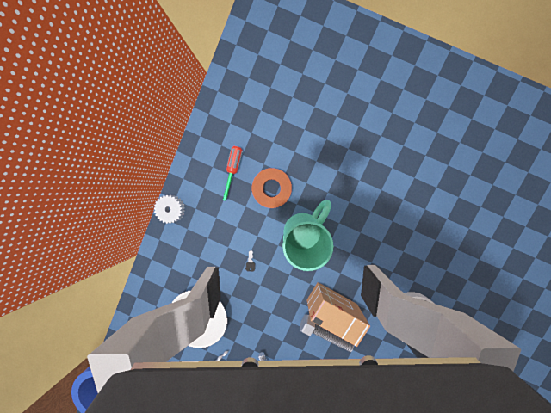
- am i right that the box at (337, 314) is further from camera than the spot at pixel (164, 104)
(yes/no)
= No
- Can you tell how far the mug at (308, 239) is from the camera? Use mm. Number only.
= 402
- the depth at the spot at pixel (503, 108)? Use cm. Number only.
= 37.1
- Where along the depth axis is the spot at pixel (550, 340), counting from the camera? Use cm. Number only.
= 40.0
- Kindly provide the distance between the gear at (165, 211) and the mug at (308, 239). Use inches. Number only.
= 10.6
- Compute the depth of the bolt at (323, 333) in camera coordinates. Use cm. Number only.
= 39.6
